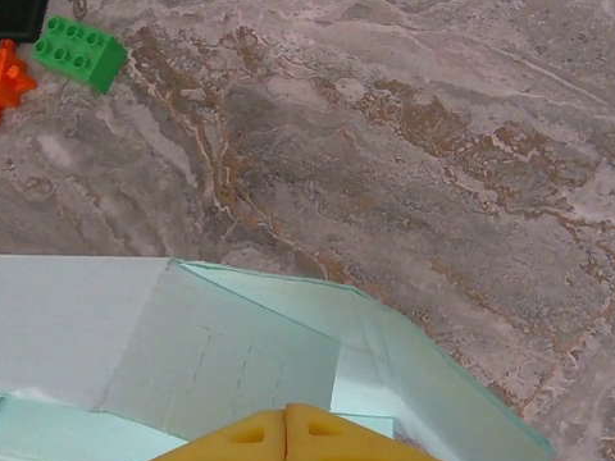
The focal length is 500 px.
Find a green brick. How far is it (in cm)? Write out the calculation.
Position in the image: (71, 48)
Endpoints: (43, 33), (118, 69)
Apparent span = √((118 - 43)² + (69 - 33)²) = 83 px
Real span ≈ 5.2 cm
Depth = focal length · real span / apparent span = 500 · 5.2 / 83 = 31.3 cm
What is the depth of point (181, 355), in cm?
10.9
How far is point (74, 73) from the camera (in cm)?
30.1
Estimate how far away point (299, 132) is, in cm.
28.0
